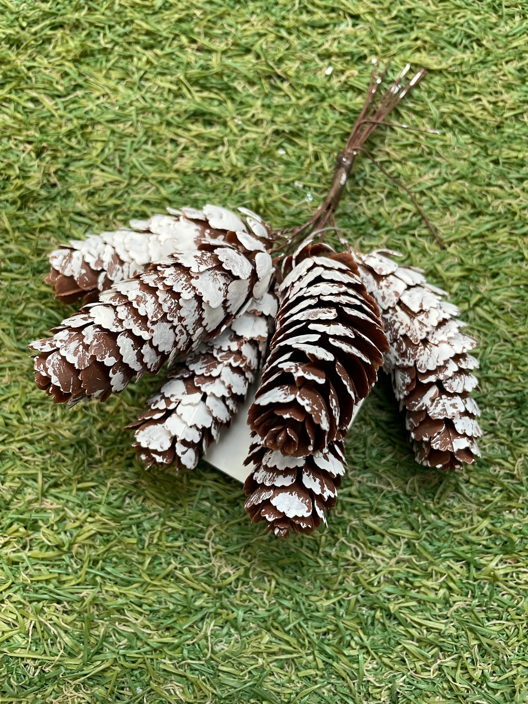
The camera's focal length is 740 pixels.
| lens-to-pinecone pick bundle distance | 8.9 inches |
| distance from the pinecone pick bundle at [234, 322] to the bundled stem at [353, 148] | 3.1 inches |
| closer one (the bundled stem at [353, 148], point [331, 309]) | point [331, 309] |
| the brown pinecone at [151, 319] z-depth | 8.1 inches |
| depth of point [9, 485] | 10.0 inches |
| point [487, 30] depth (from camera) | 10.5 inches |
